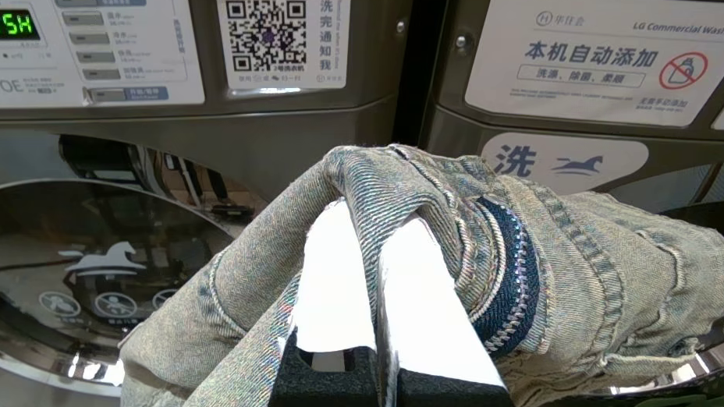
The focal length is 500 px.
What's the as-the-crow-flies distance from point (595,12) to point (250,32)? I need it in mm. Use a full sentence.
The direct distance between point (595,12) and point (250,32) works out to 253 mm.

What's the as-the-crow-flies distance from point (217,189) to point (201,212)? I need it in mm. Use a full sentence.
The direct distance between point (217,189) and point (201,212) works out to 45 mm.

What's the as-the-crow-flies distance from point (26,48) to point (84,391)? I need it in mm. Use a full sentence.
The direct distance between point (26,48) and point (84,391) works out to 604 mm.

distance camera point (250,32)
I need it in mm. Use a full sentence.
Point (250,32) is at a depth of 396 mm.

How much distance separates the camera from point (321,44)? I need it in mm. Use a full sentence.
From the viewpoint of this photo, point (321,44) is 410 mm away.

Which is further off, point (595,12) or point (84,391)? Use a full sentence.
Depth comparison of point (595,12) and point (84,391): the farther is point (84,391).

